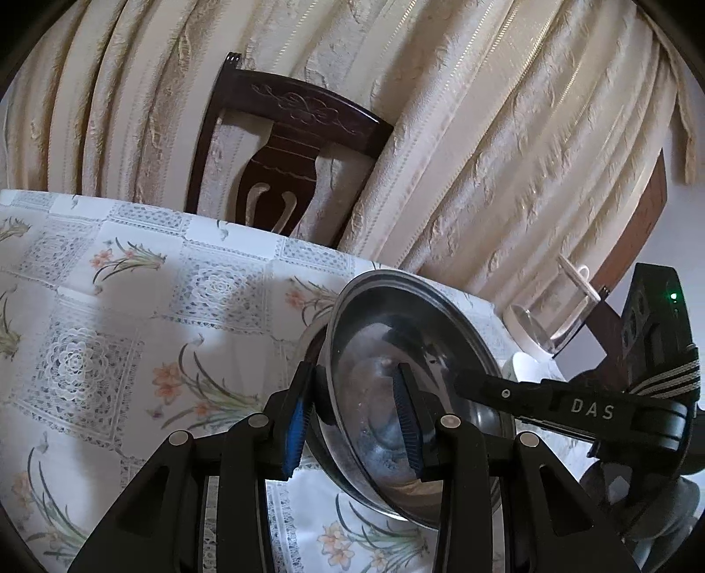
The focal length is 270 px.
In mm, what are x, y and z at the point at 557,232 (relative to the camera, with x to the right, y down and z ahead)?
(711, -230, 729)

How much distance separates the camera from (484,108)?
0.374m

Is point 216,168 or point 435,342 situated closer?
point 435,342

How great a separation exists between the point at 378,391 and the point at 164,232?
0.823ft

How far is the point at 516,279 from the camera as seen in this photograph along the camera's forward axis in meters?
0.790

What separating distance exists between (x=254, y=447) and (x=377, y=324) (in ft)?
0.378

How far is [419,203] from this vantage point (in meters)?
0.505

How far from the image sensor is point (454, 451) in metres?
0.065

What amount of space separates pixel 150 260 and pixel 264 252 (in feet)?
0.404

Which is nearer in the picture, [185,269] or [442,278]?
[185,269]

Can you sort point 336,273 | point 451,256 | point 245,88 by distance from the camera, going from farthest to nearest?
1. point 451,256
2. point 245,88
3. point 336,273

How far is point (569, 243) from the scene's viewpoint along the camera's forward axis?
76.6 centimetres

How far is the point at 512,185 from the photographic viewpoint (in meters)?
0.617

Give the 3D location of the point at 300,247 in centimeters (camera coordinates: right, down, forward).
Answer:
(-6.1, -6.0, 30.7)

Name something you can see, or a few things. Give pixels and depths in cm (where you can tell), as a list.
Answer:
- dark carved wooden chair (282,159): 48.1 cm
- white tablecloth (110,309)

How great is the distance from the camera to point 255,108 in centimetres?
39.9

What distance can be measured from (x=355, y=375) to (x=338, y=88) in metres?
0.546

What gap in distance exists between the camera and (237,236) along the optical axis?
267mm
